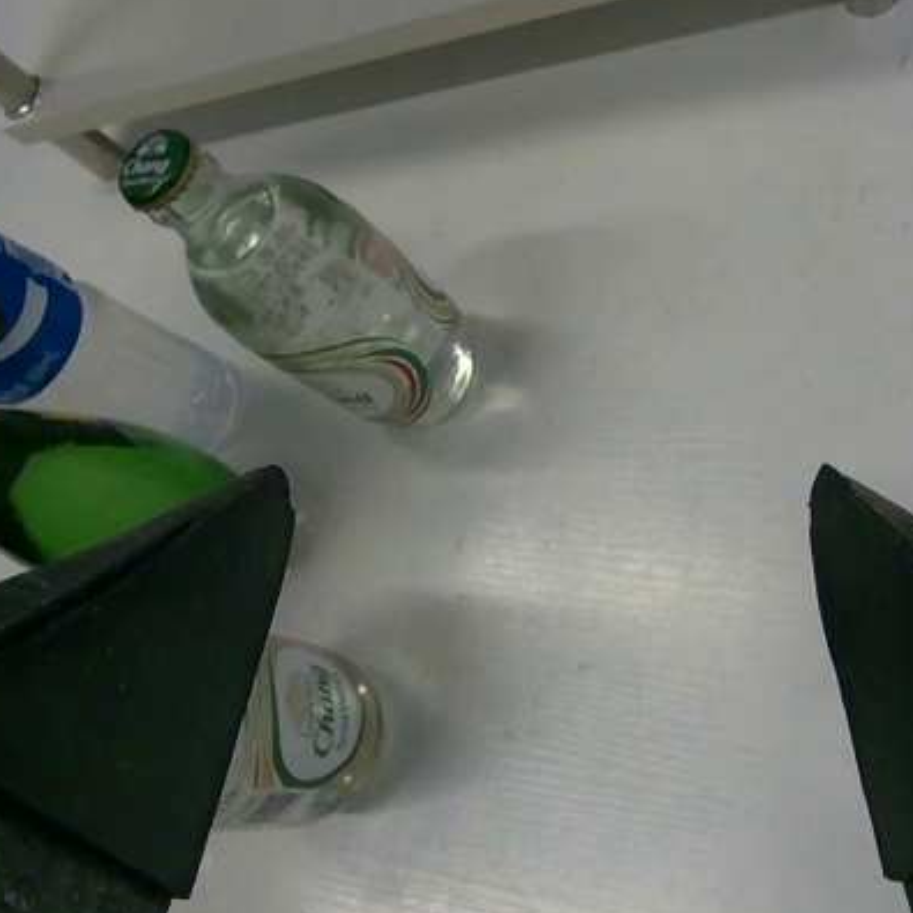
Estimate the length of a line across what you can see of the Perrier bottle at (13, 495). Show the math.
Real size ~ 4.6 cm
Opposite edges: (3, 548), (29, 412)
Size in pixels = sqrt((29 - 3)**2 + (548 - 412)**2) = 138 px
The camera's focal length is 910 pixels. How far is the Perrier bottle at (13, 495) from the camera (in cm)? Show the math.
Distance = focal length * real size / size in pixels = 910 * 4.6 / 138 = 30.3 cm
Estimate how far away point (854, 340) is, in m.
0.349
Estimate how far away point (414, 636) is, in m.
0.369
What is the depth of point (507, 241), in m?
0.430
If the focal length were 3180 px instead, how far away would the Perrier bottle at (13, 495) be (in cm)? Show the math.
Distance = focal length * real size / size in pixels = 3180 * 4.6 / 138 = 106.0 cm
